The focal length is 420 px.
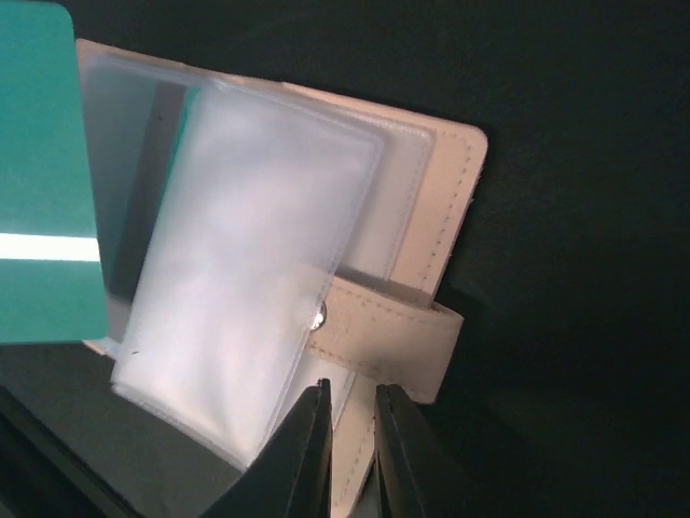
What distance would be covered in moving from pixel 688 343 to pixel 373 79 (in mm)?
91

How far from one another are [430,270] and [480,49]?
0.053 m

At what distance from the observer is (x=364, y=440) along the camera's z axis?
0.104 meters

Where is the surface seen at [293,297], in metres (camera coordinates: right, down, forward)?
(-0.011, 0.009, 0.104)

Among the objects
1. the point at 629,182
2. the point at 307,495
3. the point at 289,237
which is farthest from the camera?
the point at 289,237

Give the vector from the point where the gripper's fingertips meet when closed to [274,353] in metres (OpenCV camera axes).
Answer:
(-0.019, -0.010, 0.010)

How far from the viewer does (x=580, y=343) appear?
8.8 centimetres

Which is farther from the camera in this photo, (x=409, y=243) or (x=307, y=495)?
(x=409, y=243)

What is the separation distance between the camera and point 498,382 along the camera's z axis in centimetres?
9.5

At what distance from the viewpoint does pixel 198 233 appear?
11.2cm

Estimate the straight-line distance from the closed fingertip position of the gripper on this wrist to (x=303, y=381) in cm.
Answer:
1.6

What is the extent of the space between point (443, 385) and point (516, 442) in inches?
0.77

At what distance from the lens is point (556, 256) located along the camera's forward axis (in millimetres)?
90

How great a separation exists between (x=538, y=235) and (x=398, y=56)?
0.185 feet

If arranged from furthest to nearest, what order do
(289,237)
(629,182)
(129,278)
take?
(129,278) > (289,237) > (629,182)

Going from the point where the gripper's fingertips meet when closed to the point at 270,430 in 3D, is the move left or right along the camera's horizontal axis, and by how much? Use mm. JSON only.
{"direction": "left", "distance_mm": 21}

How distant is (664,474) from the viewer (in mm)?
82

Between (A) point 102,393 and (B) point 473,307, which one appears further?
(A) point 102,393

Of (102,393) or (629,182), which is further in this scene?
(102,393)

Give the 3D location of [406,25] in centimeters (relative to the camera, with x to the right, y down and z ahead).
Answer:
(1.7, -5.9, 10.6)

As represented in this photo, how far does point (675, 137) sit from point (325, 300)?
0.079 m

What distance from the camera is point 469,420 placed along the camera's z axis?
9.8 cm

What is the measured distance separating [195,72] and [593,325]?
0.128 metres

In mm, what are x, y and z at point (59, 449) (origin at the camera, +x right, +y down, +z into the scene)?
(-112, 75, 166)

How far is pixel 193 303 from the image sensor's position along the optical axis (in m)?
0.113

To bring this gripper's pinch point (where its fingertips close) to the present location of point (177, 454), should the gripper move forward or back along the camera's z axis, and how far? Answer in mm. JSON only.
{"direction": "forward", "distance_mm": 42}

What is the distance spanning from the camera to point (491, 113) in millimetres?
97
